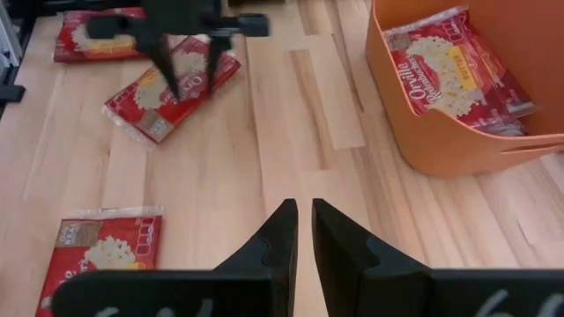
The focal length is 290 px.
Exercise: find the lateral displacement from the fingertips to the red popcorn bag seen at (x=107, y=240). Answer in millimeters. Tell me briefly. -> About 187 millimeters to the left, I think.
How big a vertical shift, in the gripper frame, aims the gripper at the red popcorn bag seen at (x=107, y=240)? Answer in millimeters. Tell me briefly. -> Should be 123 millimeters down.
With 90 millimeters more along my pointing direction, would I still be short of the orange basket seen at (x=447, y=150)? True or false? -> True
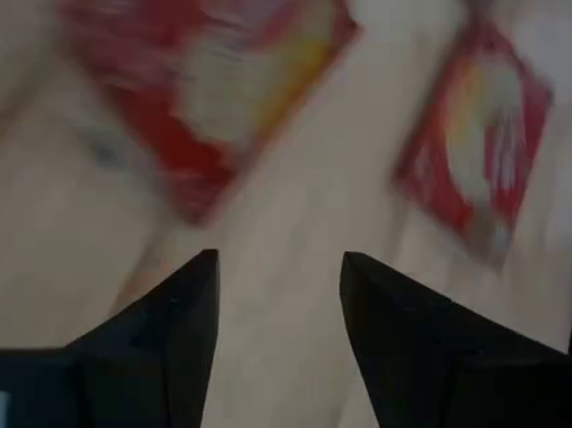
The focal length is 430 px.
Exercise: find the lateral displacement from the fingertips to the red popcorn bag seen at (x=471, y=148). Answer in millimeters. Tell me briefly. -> About 141 millimeters to the right, I think.
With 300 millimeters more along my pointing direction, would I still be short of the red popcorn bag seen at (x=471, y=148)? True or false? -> False
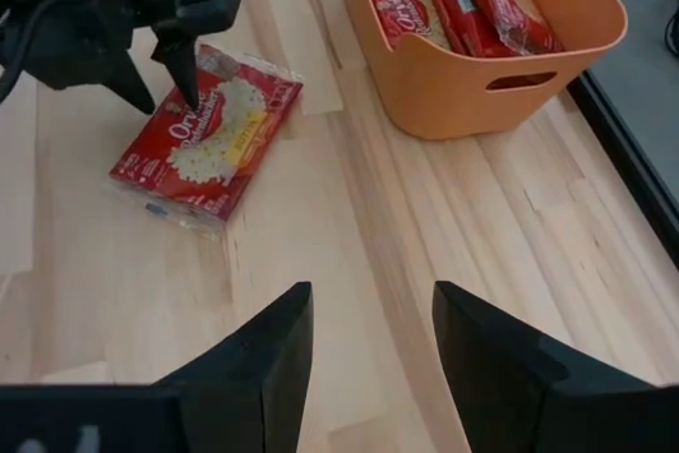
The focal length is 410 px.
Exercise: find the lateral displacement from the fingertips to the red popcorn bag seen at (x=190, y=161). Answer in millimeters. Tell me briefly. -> About 131 millimeters to the left, I think.
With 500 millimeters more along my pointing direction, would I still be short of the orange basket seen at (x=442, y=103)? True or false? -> False
